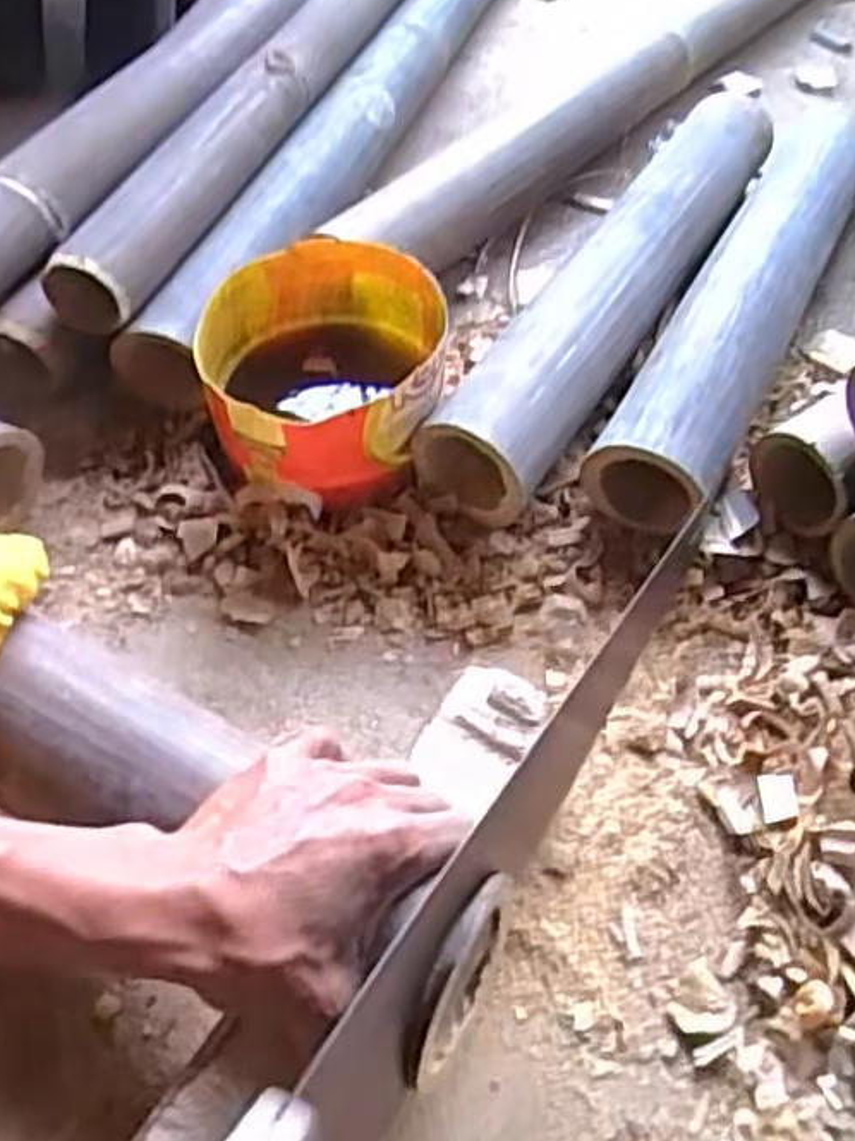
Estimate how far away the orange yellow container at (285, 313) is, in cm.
66.6
